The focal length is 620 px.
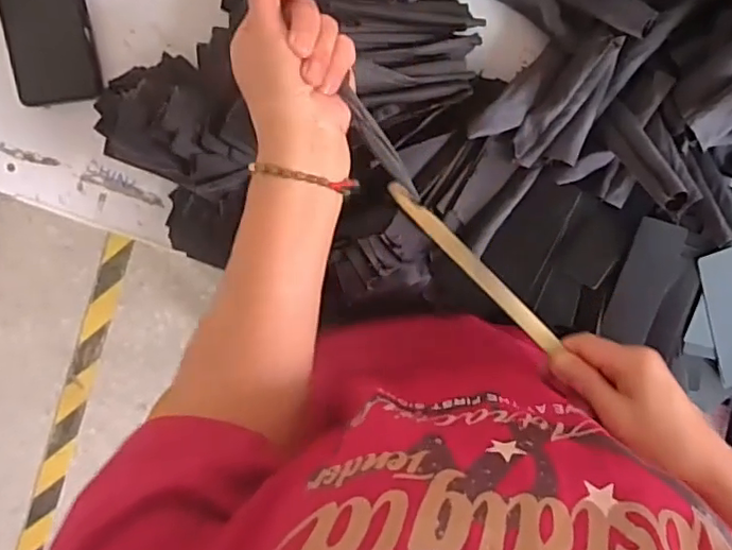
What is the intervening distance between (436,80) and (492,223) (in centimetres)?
15.0

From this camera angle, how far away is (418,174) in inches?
22.74

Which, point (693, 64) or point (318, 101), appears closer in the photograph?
point (318, 101)

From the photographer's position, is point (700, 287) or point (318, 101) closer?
point (318, 101)

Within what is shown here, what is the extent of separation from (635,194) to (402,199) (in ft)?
0.94

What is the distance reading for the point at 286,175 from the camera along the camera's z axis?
0.40m

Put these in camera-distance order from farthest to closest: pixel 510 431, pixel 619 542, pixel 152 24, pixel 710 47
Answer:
pixel 152 24
pixel 710 47
pixel 510 431
pixel 619 542

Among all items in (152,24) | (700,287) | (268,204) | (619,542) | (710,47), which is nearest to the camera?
(619,542)

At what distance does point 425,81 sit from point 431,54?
0.03 metres

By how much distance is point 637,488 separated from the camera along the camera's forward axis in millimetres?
301

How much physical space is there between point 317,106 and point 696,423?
12.97 inches

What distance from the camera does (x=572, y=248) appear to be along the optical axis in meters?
0.61

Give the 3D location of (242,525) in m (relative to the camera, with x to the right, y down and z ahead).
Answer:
(-0.057, 0.119, 0.316)

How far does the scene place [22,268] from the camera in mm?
1591

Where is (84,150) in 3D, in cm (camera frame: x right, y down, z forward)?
(-28.3, -13.0, 67.9)

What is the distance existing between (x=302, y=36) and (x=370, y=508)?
0.949 feet

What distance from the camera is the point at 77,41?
64.5 cm

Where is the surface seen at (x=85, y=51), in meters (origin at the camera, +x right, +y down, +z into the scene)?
(-0.270, -0.222, 0.646)

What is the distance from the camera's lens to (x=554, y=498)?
0.29 m

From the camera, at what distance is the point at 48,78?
2.148ft

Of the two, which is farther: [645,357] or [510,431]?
[645,357]

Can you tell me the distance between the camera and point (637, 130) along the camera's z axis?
54.4 centimetres

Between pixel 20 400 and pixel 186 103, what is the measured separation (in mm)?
1318
